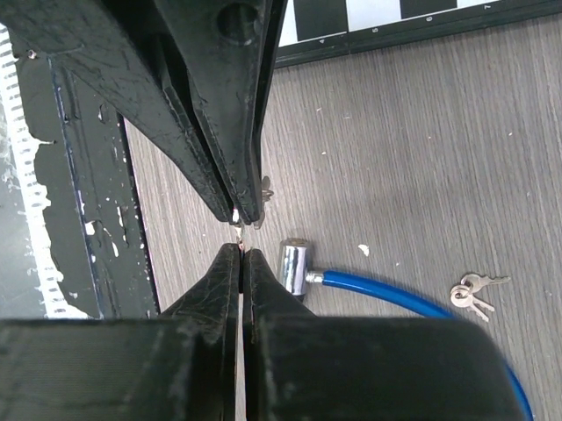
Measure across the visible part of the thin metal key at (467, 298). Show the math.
Actual span ≈ 3.2 cm
Endpoints: (452, 291), (491, 311)
Span in pixels = √((491 − 452)² + (311 − 291)²) = 44 px
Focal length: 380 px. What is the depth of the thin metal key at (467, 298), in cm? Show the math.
Distance = focal length × actual span / span in pixels = 380 × 3.2 / 44 = 27.6 cm
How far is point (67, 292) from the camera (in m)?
0.380
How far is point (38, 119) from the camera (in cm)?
37.0
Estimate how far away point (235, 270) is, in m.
0.114
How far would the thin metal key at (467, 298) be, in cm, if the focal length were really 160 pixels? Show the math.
Distance = focal length × actual span / span in pixels = 160 × 3.2 / 44 = 11.6 cm
